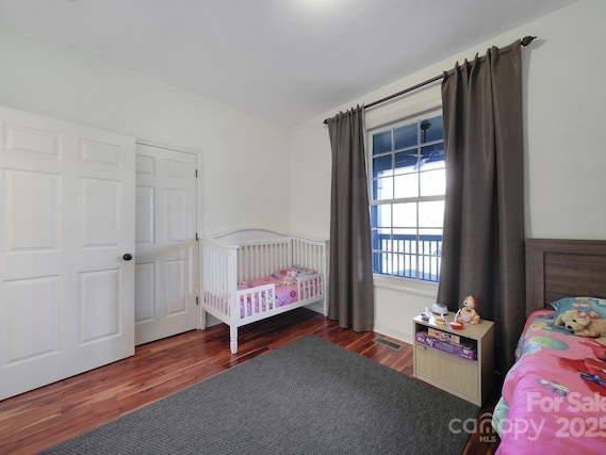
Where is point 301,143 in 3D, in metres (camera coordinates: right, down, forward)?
(-0.03, -1.13, 3.48)

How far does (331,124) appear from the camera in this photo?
297 centimetres

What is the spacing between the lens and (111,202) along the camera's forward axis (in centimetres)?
204

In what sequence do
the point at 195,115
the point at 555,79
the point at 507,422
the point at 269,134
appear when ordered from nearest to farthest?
1. the point at 507,422
2. the point at 555,79
3. the point at 195,115
4. the point at 269,134

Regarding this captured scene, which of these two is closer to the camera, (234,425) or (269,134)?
(234,425)

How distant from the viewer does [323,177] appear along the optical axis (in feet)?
10.5

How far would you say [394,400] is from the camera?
1.63 meters

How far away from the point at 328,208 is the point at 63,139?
8.13ft

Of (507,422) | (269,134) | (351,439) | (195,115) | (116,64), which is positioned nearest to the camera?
(507,422)

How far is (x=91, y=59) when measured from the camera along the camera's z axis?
2087mm

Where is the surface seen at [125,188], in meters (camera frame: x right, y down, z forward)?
(-1.48, -0.33, 2.10)

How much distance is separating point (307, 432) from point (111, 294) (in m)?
1.80

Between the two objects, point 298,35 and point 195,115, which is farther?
point 195,115

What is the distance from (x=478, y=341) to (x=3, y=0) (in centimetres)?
358

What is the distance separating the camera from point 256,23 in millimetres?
1776

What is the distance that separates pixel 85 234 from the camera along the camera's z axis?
75.8 inches

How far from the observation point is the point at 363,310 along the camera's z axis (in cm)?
266

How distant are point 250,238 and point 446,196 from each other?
2103mm

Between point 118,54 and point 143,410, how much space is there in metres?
2.63

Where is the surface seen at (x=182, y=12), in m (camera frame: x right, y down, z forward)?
(-0.79, -1.41, 1.67)

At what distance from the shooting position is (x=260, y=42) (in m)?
1.95

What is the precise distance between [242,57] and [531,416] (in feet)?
8.72
